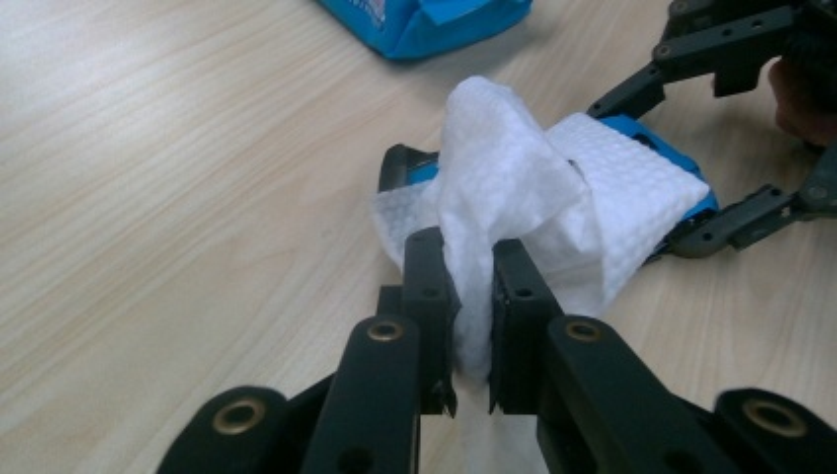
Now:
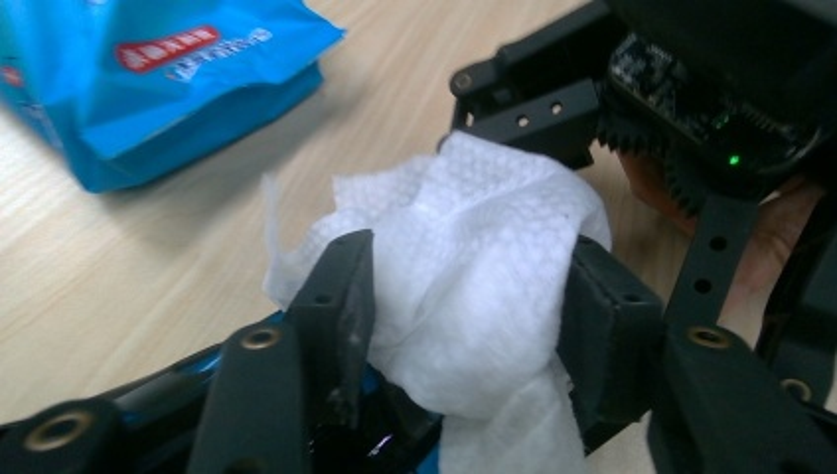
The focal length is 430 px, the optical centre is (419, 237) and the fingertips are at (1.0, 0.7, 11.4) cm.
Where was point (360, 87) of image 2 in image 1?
[552, 24]
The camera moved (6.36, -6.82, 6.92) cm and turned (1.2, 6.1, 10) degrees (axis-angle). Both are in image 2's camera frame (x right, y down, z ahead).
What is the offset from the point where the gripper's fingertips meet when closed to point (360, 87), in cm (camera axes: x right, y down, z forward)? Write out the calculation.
Match in image 1: (552, 24)
Lens distortion: small
Without the rotation = (552, 24) rotated by (-1.2, -6.1, -10) degrees = (466, 24)
Parallax in x = 466 - 360 = 106 px
Pixels from centre = 466 - 419 = 47 px
Depth = (focal length · move right - pixels from centre · move ahead) / parallax = (430 · 6.36 - 47 · 6.92) / 106 = (2734.8 - 325.24) / 106 = 2409.56 / 106 = 22.7 cm
Right of the camera = (x - centre x) · depth / focal length = (360 - 419) · 22.7 / 430 = -3.1 cm
Down from the camera = (y - centre y) · depth / focal length = (87 - 237) · 22.7 / 430 = -7.9 cm
Offset = (right, down, depth) - fingertips = (-3.1, -7.9, 22.7) - (1.0, 0.7, 11.4) = (-4.1, -8.6, 11.3) cm
Between the fingers? no
